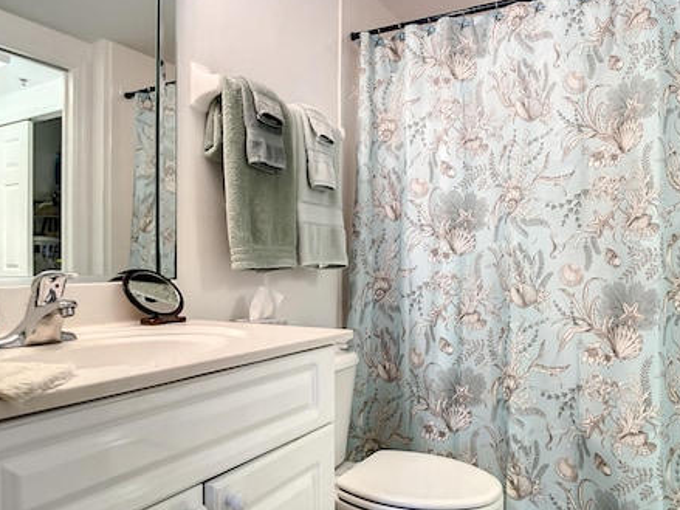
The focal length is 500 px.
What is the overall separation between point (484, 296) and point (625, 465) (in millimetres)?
670

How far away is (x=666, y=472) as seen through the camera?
1.38 m

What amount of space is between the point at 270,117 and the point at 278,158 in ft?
0.39

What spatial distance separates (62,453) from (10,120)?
80cm

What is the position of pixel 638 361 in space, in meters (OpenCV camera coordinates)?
(0.89, 0.32, 1.39)

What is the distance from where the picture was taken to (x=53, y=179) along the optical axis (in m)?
1.19

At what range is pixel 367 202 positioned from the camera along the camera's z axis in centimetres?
197

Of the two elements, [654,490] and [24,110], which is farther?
[654,490]

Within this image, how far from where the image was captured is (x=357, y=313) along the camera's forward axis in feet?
6.39

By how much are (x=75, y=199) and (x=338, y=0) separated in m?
1.33

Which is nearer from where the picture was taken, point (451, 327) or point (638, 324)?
point (638, 324)

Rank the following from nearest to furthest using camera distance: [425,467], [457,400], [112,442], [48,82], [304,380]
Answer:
[112,442] < [304,380] < [48,82] < [425,467] < [457,400]

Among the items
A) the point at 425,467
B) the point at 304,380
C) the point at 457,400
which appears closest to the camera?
the point at 304,380

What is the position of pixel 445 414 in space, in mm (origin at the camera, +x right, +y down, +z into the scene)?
(382, 575, 1746)

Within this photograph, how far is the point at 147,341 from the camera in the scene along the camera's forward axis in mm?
1103

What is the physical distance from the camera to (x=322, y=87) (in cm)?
197

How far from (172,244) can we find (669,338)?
146 cm

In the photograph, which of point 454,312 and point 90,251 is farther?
point 454,312

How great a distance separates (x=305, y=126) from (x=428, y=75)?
544 millimetres

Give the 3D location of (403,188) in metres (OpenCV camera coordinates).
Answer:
(0.25, -0.25, 1.89)

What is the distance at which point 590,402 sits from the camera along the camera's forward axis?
1463 mm

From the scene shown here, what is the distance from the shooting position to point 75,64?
1232mm

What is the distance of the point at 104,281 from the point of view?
1263 mm
